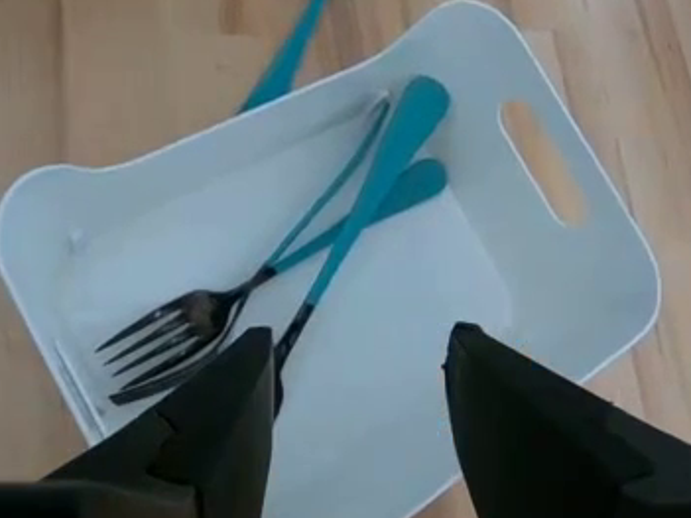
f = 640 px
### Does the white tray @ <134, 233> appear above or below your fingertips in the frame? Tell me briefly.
The white tray @ <134, 233> appears above the fingertips in the frame.

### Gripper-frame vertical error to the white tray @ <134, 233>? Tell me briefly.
It's 3.2 cm down in the gripper's frame.

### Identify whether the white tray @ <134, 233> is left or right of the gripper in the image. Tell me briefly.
Measured against the claw, the white tray @ <134, 233> lies left.

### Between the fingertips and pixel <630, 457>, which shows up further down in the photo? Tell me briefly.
In the photo, pixel <630, 457> appears further down.

